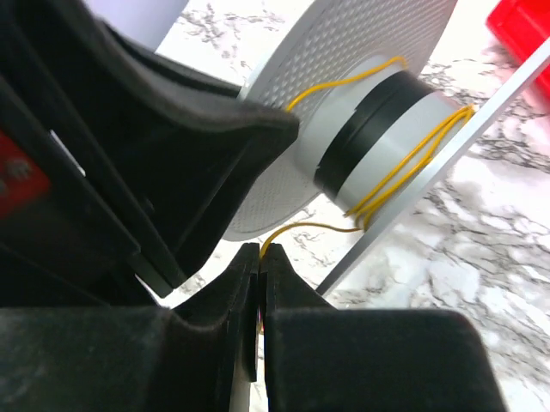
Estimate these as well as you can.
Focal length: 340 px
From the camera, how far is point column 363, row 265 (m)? 0.331 metres
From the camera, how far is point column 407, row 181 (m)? 0.148 metres
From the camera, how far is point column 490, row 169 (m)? 0.300 metres
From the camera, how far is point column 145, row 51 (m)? 0.087 metres
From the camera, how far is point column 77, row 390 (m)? 0.029 metres
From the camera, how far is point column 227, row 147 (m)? 0.108 metres
